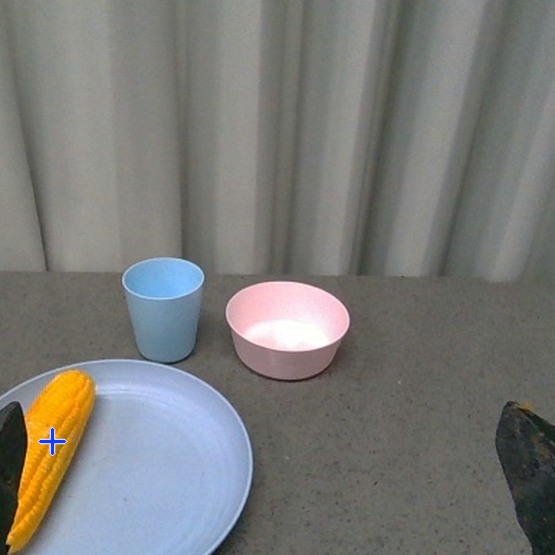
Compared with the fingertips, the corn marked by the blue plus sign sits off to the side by 118 mm left.
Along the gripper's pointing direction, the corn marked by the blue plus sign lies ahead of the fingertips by 225 mm.
